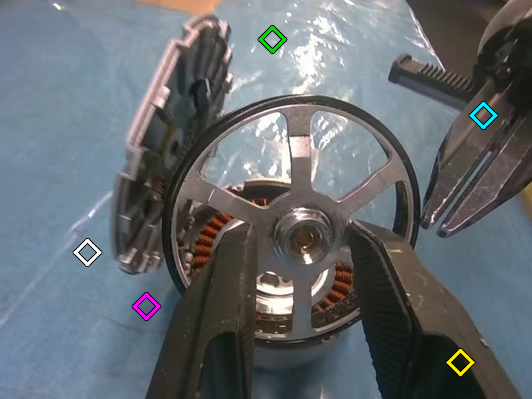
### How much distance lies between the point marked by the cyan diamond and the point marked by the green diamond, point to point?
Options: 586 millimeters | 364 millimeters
364 millimeters

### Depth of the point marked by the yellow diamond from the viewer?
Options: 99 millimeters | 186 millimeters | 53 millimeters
53 millimeters

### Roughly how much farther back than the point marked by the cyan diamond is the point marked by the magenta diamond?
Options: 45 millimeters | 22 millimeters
45 millimeters

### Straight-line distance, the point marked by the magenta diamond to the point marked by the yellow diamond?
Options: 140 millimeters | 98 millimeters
140 millimeters

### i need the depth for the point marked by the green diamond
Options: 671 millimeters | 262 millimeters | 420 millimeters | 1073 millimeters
420 millimeters

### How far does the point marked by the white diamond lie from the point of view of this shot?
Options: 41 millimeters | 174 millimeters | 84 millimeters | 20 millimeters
174 millimeters

